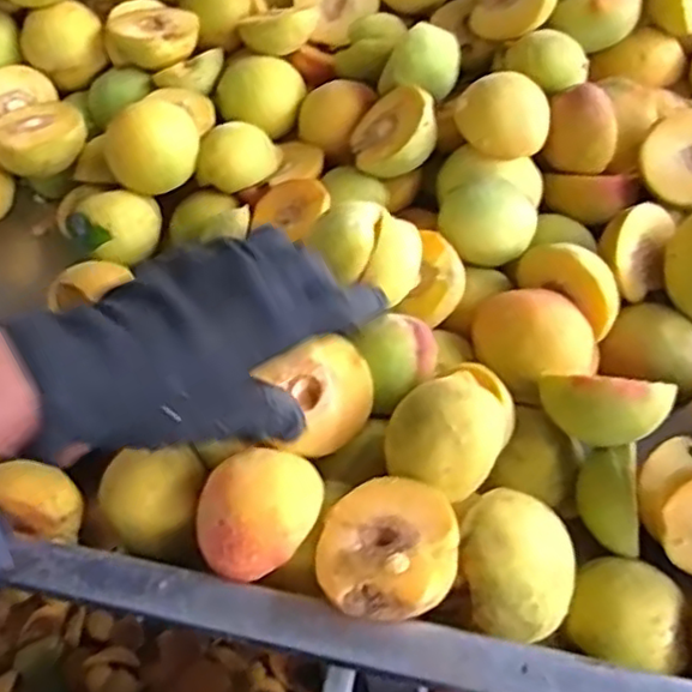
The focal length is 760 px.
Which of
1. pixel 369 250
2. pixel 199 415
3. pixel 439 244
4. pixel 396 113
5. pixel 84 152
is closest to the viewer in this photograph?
pixel 199 415

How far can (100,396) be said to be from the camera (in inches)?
11.43

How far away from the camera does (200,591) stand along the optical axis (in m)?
0.342

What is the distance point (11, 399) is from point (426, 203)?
1.111 feet

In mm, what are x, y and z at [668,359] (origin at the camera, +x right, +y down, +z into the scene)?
(179, 7, 433)

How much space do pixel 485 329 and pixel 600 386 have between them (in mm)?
89

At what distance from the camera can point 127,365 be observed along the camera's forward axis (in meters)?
0.299

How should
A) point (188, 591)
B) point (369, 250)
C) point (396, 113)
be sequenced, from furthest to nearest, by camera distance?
point (396, 113)
point (369, 250)
point (188, 591)

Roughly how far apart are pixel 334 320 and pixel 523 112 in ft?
0.661

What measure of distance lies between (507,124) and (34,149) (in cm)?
31.7

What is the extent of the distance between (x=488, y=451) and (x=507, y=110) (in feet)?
0.707

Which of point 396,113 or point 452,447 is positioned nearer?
point 452,447

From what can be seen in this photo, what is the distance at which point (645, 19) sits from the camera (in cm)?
54.4

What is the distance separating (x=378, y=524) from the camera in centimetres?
34.0

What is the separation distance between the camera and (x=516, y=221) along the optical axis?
1.505 ft

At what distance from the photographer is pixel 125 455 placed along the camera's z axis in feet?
1.279

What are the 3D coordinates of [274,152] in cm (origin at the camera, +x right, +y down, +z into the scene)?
(-5.0, -13.4, 52.1)

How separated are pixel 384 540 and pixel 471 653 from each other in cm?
5.6

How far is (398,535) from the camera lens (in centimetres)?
33.4

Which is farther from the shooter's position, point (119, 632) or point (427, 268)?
point (119, 632)

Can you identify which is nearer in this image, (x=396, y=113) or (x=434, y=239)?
(x=434, y=239)

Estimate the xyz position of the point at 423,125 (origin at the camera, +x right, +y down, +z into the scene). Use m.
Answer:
(0.048, -0.137, 0.469)

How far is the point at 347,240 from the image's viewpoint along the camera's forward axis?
400mm
